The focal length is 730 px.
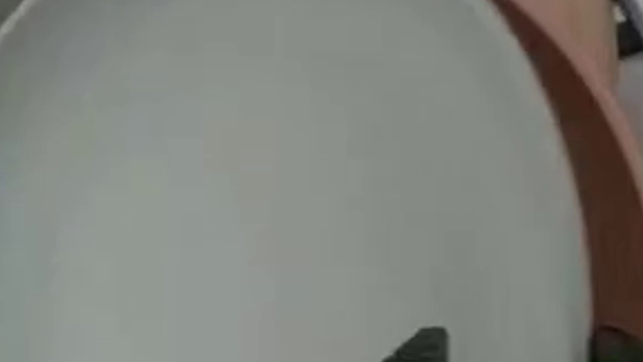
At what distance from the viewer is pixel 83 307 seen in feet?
0.62

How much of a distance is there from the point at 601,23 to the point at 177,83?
0.343ft

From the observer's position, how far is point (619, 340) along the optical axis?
9.4 centimetres

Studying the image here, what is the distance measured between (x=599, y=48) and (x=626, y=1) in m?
0.04

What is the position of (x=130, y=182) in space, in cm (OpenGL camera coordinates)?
(-4.5, -0.1, -18.7)

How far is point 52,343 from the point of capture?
19.1 cm

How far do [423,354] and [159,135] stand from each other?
0.11 m

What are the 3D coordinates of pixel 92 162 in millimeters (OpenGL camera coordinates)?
(-54, 4, -191)

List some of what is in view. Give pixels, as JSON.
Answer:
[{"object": "pale pink plate", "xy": [626, 262]}, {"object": "grey-green plate", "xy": [231, 217]}]

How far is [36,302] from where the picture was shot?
194mm

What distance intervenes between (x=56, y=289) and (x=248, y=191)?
0.06 metres

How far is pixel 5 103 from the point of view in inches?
7.61

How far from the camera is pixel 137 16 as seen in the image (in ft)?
0.59

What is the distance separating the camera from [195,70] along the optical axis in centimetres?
17.6

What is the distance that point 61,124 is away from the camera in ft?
0.63
